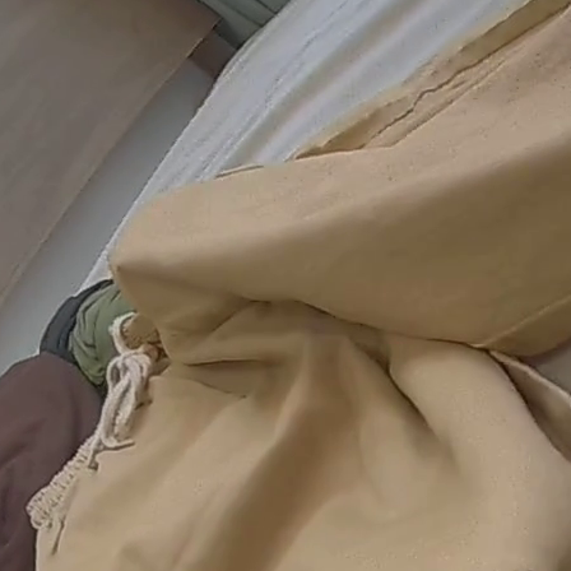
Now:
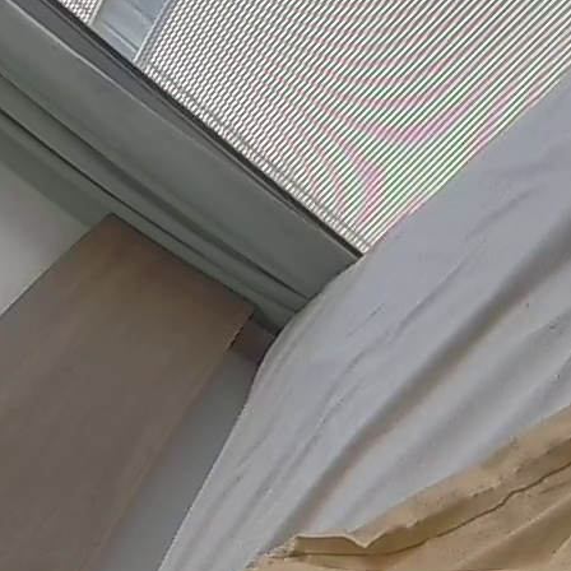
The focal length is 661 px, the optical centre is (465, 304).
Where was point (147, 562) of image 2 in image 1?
[86, 255]
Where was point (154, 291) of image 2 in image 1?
out of view
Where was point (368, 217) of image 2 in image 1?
out of view
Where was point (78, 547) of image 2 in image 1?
[22, 239]
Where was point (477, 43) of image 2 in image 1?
out of view
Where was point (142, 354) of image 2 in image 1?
[100, 57]
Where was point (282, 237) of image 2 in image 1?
out of view
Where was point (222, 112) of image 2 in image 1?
out of view
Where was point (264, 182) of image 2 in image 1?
out of view
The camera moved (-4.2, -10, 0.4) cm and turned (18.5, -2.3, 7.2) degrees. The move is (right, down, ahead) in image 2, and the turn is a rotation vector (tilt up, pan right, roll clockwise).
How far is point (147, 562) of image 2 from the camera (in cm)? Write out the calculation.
Match in image 1: (86, 255)
Lens distortion: too large to triangulate
Depth: about 101.1 cm
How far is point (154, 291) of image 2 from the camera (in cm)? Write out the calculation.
Match in image 1: out of view, so can't triangulate
Depth: about 132.7 cm
